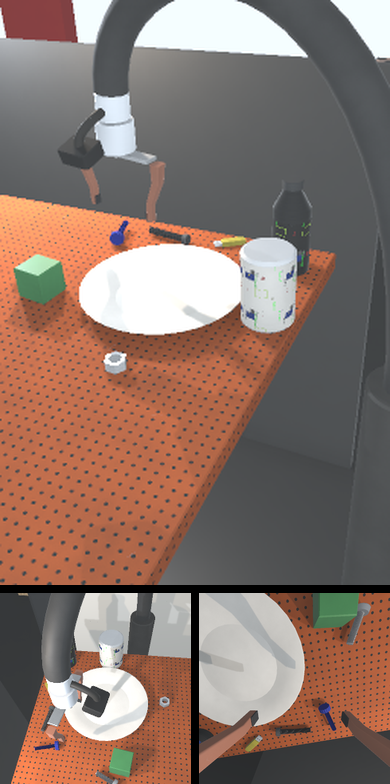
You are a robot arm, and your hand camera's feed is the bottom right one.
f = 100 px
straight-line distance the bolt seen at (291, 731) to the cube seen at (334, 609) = 8.9 inches.
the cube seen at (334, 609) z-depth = 4.7 inches.
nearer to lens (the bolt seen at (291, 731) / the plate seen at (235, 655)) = The plate.
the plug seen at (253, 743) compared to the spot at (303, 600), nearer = The spot at (303, 600).
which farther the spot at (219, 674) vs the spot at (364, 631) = The spot at (219, 674).
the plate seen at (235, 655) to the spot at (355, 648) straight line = 8.7 inches.
